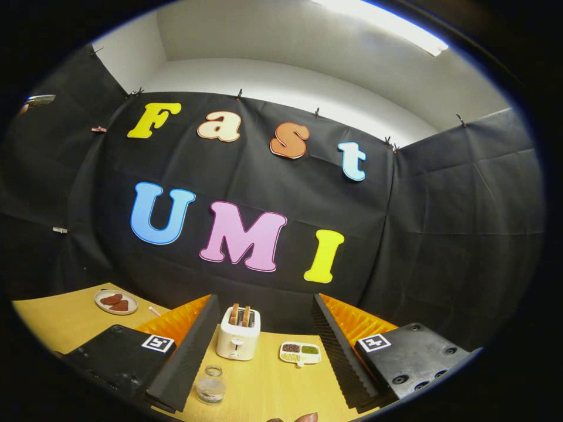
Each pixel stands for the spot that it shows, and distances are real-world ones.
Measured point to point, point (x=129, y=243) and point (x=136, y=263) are 11.8 cm apart.
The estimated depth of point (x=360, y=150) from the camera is 102.3 cm.
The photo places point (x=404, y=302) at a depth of 67.7 cm.
